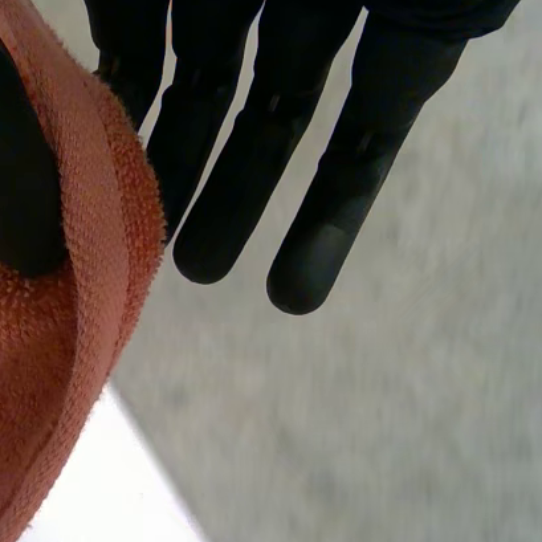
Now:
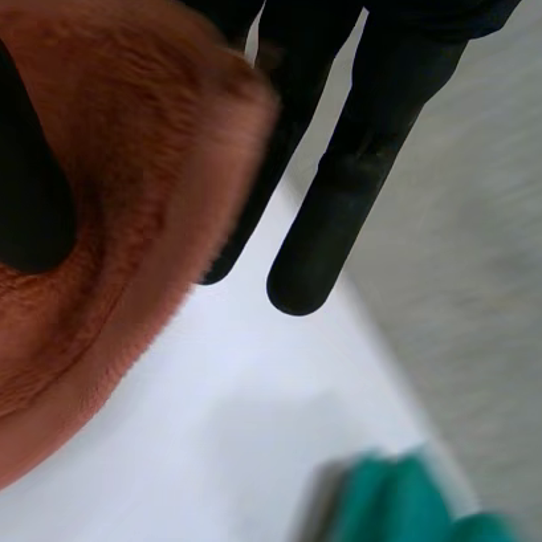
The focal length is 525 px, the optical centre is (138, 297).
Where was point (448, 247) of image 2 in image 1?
[278, 472]
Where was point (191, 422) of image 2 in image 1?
out of view
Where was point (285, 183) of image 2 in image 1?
[137, 414]
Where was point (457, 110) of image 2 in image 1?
[267, 355]
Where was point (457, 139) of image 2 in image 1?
[271, 379]
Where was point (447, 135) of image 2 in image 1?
[262, 375]
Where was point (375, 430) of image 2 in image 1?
out of view
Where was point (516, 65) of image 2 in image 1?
[301, 323]
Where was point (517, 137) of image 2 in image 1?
[313, 378]
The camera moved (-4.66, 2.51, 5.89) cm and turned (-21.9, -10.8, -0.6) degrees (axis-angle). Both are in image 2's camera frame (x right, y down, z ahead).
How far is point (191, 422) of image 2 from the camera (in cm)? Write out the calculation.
Same point in image 1: out of view, so can't triangulate
Depth ≈ 33.5 cm
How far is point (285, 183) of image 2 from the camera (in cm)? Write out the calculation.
Same point in image 1: (137, 414)
Lens distortion: small
Corrected for the turn = (137, 414) rotated by (21.9, 10.8, 0.6) degrees = (238, 211)
Shift in x = 238 − 285 = -47 px
Pixels from centre = 238 − 138 = 100 px
Depth = (focal length × move right − pixels from centre × move ahead) ÷ shift = (525 × (-4.66) − 100 × 5.89) ÷ (-47) = (-2446.5 − 589) ÷ (-47) = -3035.5 ÷ (-47) = 64.6 cm
